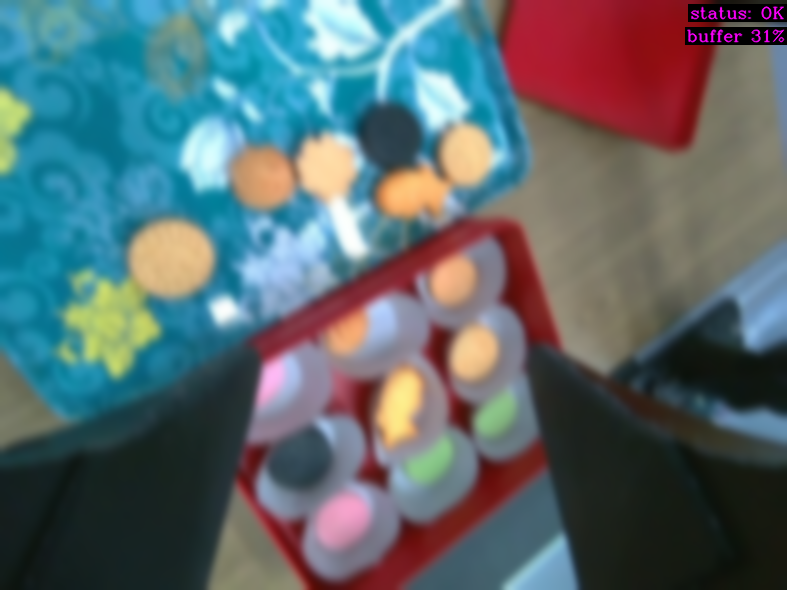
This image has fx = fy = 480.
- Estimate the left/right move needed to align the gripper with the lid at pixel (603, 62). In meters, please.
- Right: 0.183 metres.
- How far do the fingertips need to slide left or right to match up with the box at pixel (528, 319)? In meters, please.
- Right: 0.109 metres.
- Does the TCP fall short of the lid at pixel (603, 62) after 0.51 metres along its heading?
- No.
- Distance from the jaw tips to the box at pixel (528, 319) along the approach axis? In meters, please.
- 0.154 metres.
